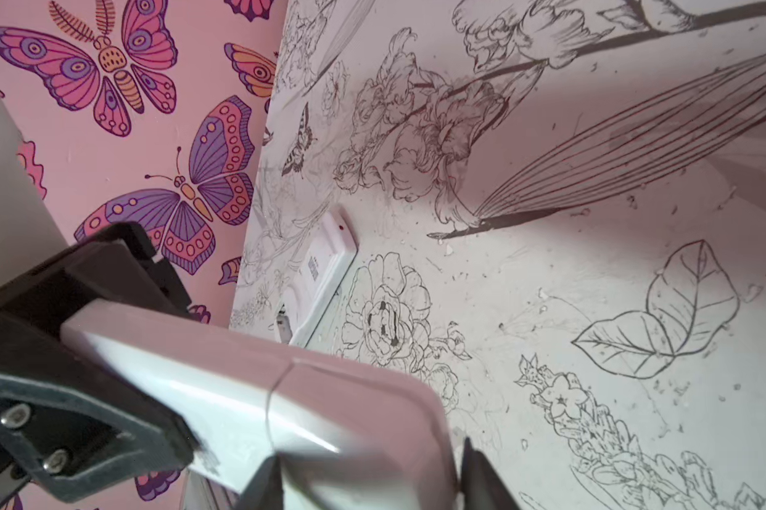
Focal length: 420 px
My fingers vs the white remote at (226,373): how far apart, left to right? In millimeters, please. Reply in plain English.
The arm's lateral step to align the jaws with the white remote at (226,373) is 33 millimeters to the left.
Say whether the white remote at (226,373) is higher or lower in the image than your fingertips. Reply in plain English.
In the image, the white remote at (226,373) appears higher than the fingertips.
